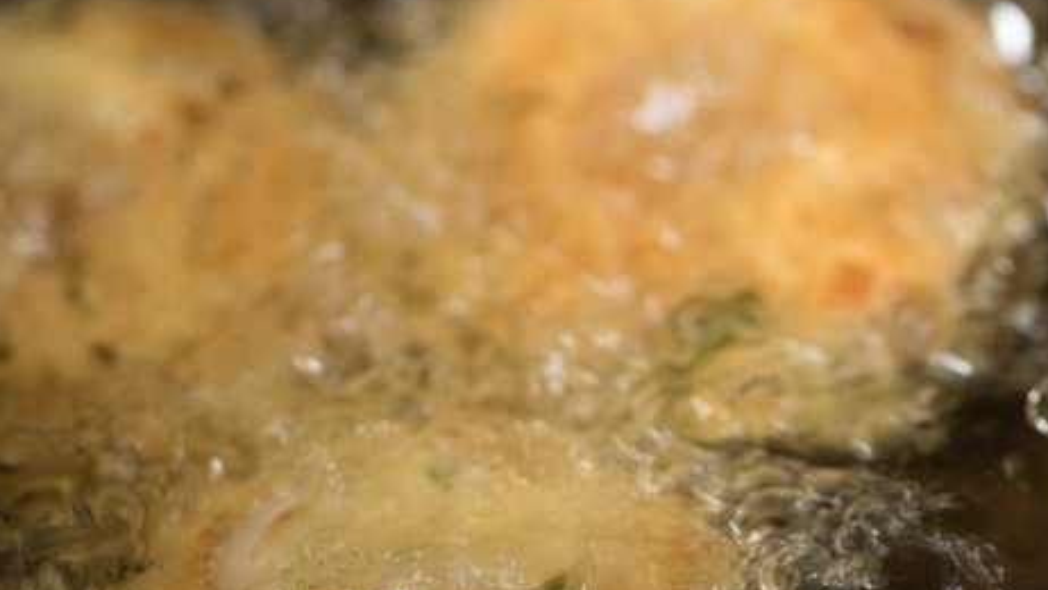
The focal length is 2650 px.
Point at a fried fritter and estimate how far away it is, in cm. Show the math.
Pixel: (724, 171)
Endpoints: (407, 85), (1019, 243)
Size in pixels = √((1019 - 407)² + (243 - 85)²) = 632 px
Actual size ≈ 7.2 cm
Distance = focal length · actual size / size in pixels = 2650 · 7.2 / 632 = 30.2 cm
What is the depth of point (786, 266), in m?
0.29
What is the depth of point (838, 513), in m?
0.27
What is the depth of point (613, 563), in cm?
26.3
